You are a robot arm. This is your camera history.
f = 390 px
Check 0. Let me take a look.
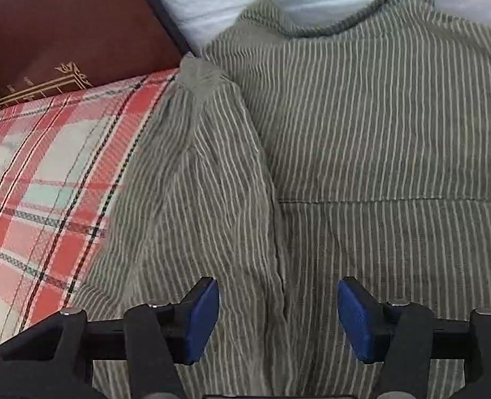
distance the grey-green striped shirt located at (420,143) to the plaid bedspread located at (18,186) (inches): 18.1
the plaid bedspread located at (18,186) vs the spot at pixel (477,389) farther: plaid bedspread located at (18,186)
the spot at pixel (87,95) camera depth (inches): 18.3
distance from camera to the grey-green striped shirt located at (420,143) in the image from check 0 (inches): 7.1
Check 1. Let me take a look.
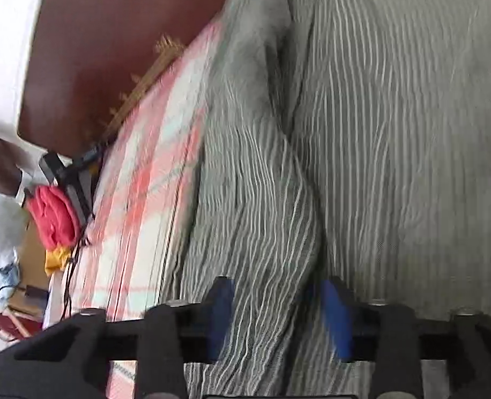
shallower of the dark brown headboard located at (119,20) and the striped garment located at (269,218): striped garment
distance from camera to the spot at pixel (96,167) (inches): 33.2
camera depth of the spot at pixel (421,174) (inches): 5.4
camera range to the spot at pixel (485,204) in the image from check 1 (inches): 4.4
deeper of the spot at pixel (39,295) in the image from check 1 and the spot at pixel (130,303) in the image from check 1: spot at pixel (39,295) in the image from check 1
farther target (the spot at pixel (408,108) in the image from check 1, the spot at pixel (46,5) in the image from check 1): spot at pixel (46,5) in the image from check 1
